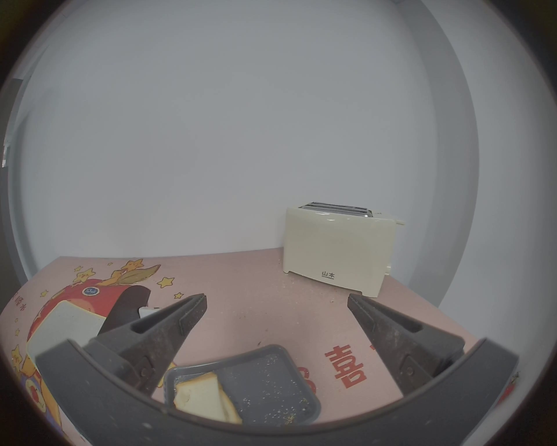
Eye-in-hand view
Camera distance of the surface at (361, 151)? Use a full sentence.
From the lens, the surface at (361, 151) is about 0.476 metres away.
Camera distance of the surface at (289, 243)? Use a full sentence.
From the lens, the surface at (289, 243) is about 0.326 metres away.
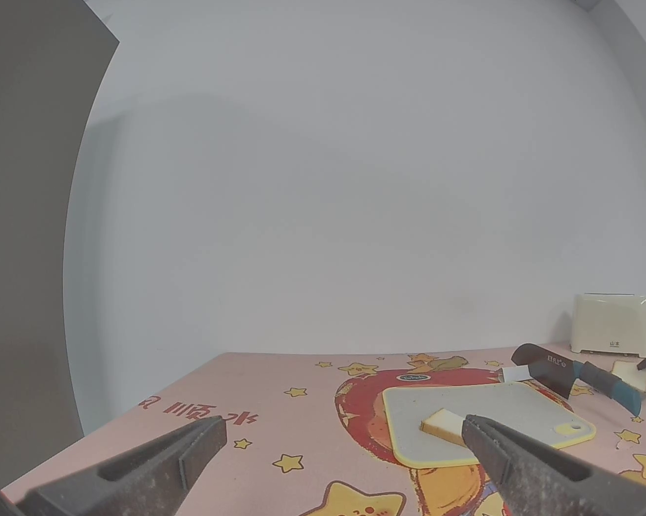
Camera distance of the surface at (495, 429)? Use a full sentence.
From the lens, the surface at (495, 429) is about 0.068 metres away.
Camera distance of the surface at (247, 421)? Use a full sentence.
From the lens, the surface at (247, 421) is about 0.279 metres away.
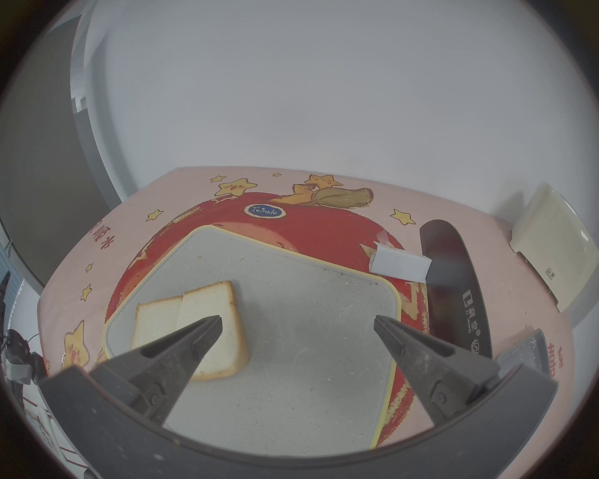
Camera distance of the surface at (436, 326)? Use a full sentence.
From the lens, the surface at (436, 326) is about 0.097 metres away.
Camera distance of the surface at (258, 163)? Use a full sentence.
From the lens, the surface at (258, 163) is about 0.376 metres away.
